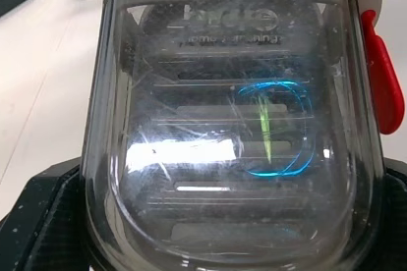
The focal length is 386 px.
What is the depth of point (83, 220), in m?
0.078
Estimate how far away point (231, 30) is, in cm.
9.0
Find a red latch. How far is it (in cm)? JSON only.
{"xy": [381, 86], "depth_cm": 9.5}
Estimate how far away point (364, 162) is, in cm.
7.8
